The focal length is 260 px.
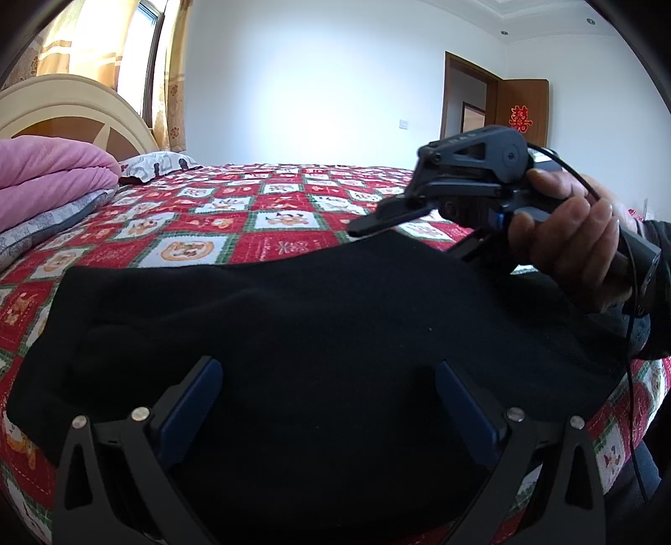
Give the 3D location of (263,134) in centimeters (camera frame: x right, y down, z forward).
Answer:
(-56.1, -133.1, 192.7)

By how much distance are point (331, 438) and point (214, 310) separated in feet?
0.267

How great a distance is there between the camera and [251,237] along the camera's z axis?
0.812 ft

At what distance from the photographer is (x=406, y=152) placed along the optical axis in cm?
224.4

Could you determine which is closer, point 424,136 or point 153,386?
point 153,386

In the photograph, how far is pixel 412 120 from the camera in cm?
206.9

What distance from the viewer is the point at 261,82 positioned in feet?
5.433

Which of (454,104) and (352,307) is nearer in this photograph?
(352,307)

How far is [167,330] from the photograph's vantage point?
10.6cm

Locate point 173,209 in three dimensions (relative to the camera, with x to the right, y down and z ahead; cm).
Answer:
(-24.1, -12.0, 33.5)

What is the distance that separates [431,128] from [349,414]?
2.844 metres

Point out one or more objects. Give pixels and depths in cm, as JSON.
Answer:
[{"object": "bed", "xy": [269, 239], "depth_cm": 24.3}, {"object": "black pants", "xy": [336, 336], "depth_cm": 11.6}]

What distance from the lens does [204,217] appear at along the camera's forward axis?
0.307m

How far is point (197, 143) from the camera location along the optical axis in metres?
1.818

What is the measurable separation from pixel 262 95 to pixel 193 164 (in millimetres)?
1193

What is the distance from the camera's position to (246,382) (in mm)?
97

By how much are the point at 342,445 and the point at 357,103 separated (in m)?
2.542

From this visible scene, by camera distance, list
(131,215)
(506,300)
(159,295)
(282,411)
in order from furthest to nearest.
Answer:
1. (131,215)
2. (506,300)
3. (159,295)
4. (282,411)
